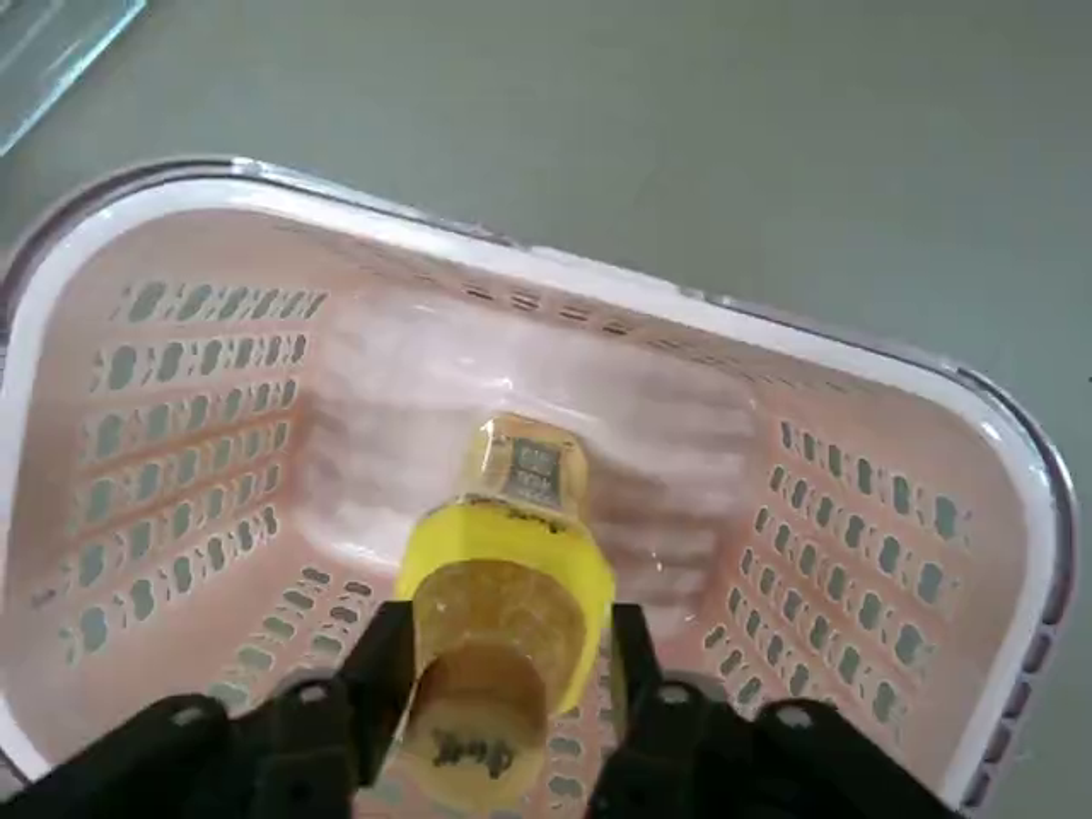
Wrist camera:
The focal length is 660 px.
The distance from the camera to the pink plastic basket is 11 in.
